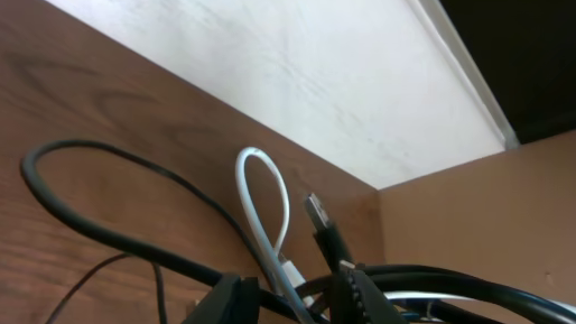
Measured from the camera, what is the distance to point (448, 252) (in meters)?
0.881

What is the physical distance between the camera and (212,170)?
23.67 inches

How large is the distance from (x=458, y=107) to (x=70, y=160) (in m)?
0.656

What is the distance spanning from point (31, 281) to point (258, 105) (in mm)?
440

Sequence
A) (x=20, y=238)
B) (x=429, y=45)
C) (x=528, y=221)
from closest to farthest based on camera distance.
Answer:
(x=20, y=238) → (x=429, y=45) → (x=528, y=221)

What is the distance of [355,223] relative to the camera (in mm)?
915

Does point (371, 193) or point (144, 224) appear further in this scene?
point (371, 193)

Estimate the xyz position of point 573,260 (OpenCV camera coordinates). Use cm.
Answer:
(57.9, 20.0, 71.7)

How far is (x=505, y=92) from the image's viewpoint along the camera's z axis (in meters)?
0.768

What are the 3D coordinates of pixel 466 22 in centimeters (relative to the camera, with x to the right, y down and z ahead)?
(30.3, -23.5, 60.6)

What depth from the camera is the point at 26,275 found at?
1.204ft

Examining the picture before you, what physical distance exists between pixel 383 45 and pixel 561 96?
52.2 centimetres

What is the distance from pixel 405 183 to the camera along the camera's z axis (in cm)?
102.1

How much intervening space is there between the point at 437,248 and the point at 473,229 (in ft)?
0.323

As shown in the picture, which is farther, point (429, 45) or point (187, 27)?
point (429, 45)

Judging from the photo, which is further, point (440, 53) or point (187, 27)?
point (440, 53)

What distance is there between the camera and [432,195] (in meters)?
0.956

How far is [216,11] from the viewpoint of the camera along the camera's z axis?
491 mm

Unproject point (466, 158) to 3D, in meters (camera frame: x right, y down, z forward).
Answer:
(0.450, -0.009, 0.904)

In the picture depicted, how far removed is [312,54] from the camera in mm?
566

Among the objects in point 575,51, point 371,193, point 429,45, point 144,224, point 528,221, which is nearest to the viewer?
point 144,224

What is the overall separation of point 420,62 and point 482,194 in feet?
1.498

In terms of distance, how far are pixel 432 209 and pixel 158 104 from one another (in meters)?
0.724
